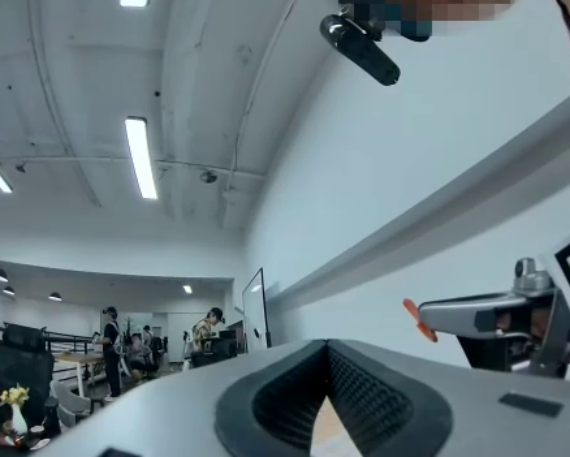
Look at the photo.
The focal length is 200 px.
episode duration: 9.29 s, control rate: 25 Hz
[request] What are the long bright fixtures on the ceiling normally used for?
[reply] They're lights, used to illuminate the room.
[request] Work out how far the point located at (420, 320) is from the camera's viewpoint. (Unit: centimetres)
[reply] 16
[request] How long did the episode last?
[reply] 9.29 s
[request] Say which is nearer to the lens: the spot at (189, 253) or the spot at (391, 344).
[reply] spot at (391, 344)
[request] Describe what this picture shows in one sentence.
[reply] A wide-angle view from a gripper with dark textured fingers, looking across a large white room with ceiling lights, people in the background, flowers and a chair at left, and another mechanical device at right.
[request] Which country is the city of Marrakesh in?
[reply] Morocco
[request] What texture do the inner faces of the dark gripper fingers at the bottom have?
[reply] They have a raised, grid-like textured pattern.
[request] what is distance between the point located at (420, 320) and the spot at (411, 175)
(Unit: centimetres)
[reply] 63
